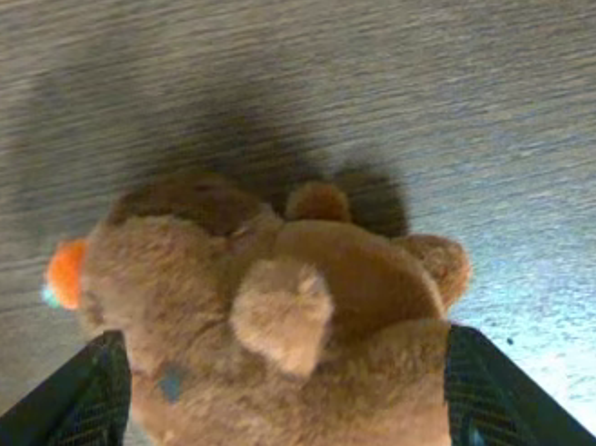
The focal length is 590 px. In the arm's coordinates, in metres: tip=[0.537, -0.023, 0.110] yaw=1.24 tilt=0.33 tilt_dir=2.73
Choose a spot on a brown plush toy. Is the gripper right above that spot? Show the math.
Brown plush toy: pixel (243, 283)
Going straight down, the gripper lands at: (267, 290)
Offset right in the picture ~ -0.006 m
Offset up in the picture ~ -0.002 m
Picture right, in the arm's axes = (cos(yaw), sin(yaw)) = (cos(1.24), sin(1.24)) = (0.325, 0.946)
Picture up, in the arm's axes = (-sin(yaw), cos(yaw)) = (-0.946, 0.325)
Move = offset right * picture right + offset up * picture up = -0.006 * (0.325, 0.946) + (-0.002) * (-0.946, 0.325) = (0.000, -0.006) m
Goal = tip + move = (0.537, -0.023) + (0.000, -0.006) = (0.537, -0.029) m
Distance to move = sqrt(0.000**2 + (-0.006)**2) = 0.006 m
Lined up (within 0.02 m)? 0.006 < 0.02, so yes
